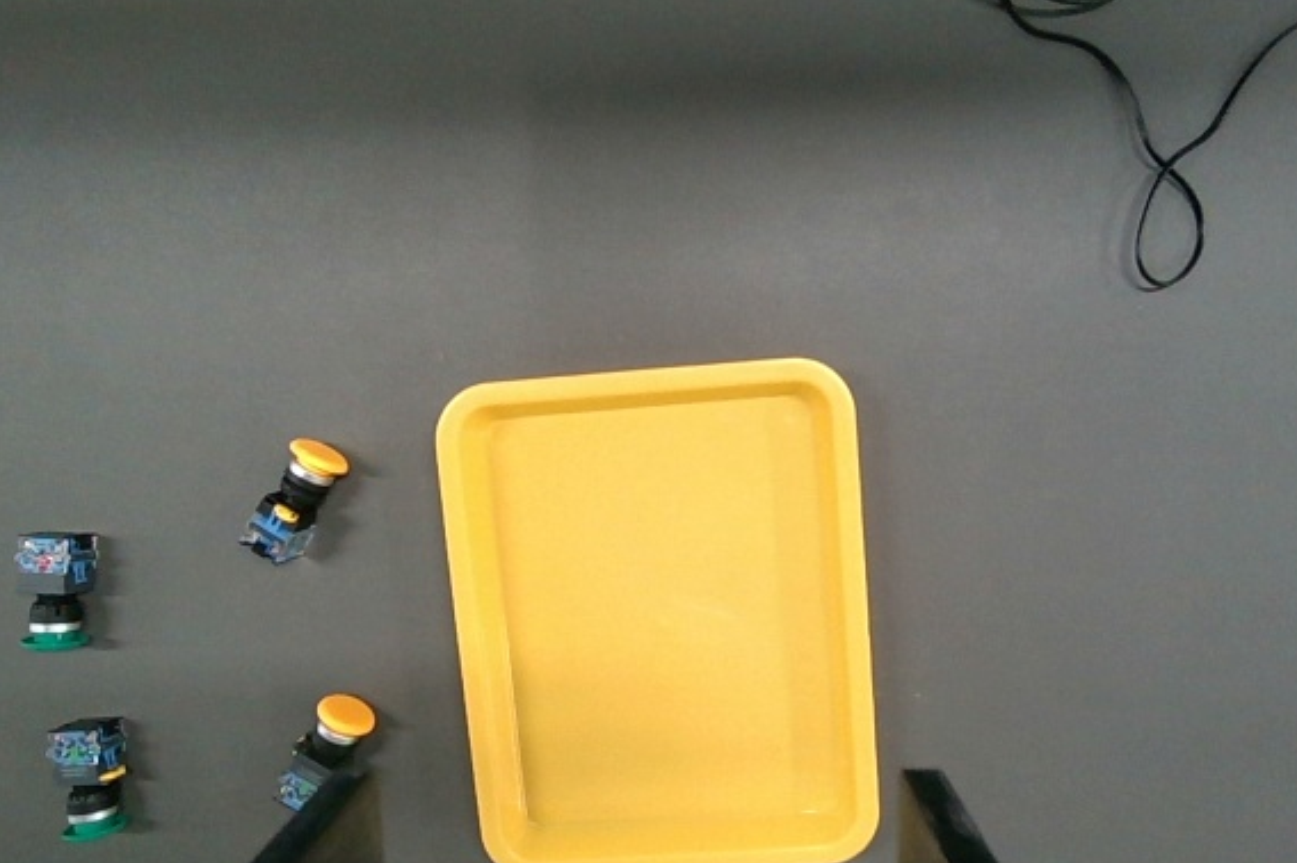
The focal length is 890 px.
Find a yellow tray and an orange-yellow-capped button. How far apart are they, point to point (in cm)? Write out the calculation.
Yellow tray: pixel (656, 526), depth ≈ 58.7 cm
Orange-yellow-capped button: pixel (320, 457), depth ≈ 57.5 cm
Difference in the image plane ≈ 22.3 cm
Depth difference = 58.7 − 57.5 = 1.2 cm
Total distance = √(difference in the image plane² + depth difference²) = √(22.3² + 1.2²) = 22.3 cm
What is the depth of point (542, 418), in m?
0.583
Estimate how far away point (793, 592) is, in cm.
58.7
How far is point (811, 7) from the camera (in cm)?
55.2
